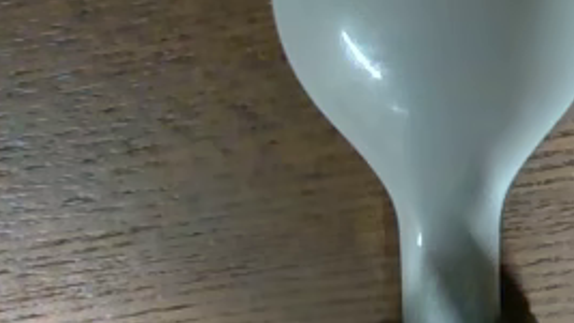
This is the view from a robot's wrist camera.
Prompt: What is the distance between point 538,59 and point 177,153, measured point to point?
a) 4.7 cm b) 2.2 cm
Response: a) 4.7 cm

Prompt: Give the depth of point 177,153 relative to the camera.
a) 9.3 cm b) 14.7 cm
Response: a) 9.3 cm

Prompt: I'd like the distance from the camera to point 443,48.
a) 10.1 cm b) 7.2 cm c) 14.2 cm d) 5.1 cm
Response: b) 7.2 cm

Prompt: Tell me the distance from the camera to point 484,240.
a) 8.4 cm b) 18.1 cm
Response: a) 8.4 cm

Prompt: How far from the camera would you say point 334,141 is?
a) 4.3 cm b) 34.3 cm c) 17.2 cm d) 8.6 cm
Response: d) 8.6 cm

Prompt: How far away from the viewer does point 132,160 sit?
a) 9.5 cm b) 13.6 cm c) 19.5 cm
Response: a) 9.5 cm

Prompt: Check: point 325,130 nearer than 15 cm to camera?
a) No b) Yes
Response: b) Yes

